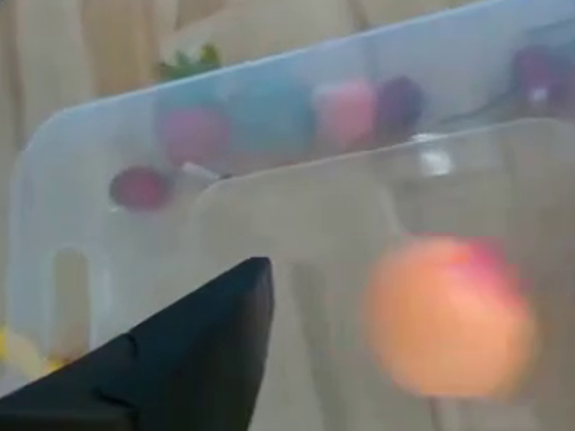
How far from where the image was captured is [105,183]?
247mm

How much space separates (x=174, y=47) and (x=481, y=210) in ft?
0.560

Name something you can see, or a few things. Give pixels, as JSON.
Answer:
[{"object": "peach", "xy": [448, 316]}, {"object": "clear box", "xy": [144, 149]}]

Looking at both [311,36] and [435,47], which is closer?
[435,47]

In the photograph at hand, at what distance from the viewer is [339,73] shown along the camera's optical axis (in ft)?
0.590

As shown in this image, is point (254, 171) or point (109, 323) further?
point (254, 171)

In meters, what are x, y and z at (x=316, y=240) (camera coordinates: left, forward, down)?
(-0.013, 0.243, 0.010)

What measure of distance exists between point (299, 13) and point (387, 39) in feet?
0.375

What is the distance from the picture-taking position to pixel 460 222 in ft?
0.711

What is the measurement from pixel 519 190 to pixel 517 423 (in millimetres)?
84

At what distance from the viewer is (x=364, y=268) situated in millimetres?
231

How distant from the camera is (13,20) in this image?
34.7 cm

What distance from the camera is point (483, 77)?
194mm

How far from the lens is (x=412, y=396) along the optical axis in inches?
8.50

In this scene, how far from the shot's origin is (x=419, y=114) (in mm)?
223

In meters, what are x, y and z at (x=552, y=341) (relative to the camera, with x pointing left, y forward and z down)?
(-0.095, 0.196, 0.046)

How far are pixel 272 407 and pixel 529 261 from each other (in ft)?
0.386

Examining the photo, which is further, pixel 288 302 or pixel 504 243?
pixel 288 302
